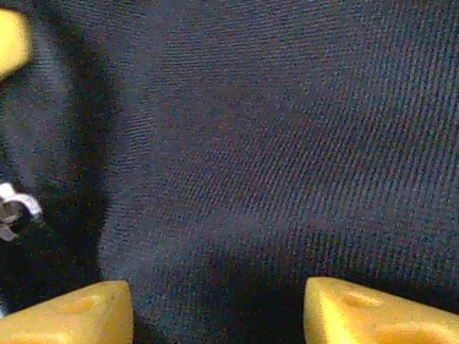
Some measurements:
Looking at this frame, how far are the fingertips from the ringed zip slider? 7.4 centimetres.
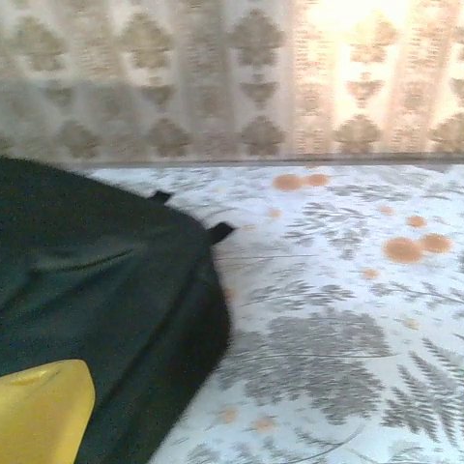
Looking at this frame, how far are the fingertips from the black pull strap at (x=219, y=229)? 36.3 centimetres.
